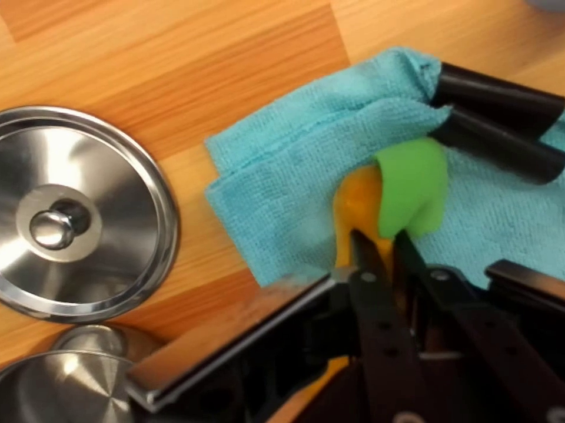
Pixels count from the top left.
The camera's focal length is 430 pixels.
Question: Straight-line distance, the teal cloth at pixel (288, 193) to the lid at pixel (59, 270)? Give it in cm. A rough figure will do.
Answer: It's about 11 cm.

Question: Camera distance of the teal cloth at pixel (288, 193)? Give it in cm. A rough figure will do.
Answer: Around 17 cm.

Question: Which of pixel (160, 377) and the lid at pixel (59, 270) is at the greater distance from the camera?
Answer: The farther one is the lid at pixel (59, 270).

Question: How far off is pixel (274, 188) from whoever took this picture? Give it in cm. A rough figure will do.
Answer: The camera is 17 cm from pixel (274, 188).

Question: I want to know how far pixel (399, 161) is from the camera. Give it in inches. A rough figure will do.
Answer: Approximately 6 in.

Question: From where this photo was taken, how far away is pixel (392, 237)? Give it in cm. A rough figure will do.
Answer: Its depth is about 15 cm.

